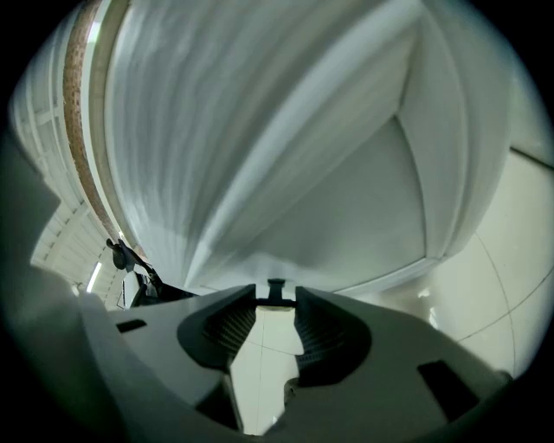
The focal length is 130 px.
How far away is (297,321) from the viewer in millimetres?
90

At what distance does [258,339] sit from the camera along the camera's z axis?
1.677 ft

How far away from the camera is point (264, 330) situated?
1.707 feet

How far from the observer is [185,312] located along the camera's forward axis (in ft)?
0.157

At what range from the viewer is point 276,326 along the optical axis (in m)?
0.492

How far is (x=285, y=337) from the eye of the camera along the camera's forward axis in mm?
438

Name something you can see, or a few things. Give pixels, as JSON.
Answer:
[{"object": "small black knob", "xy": [275, 289]}]
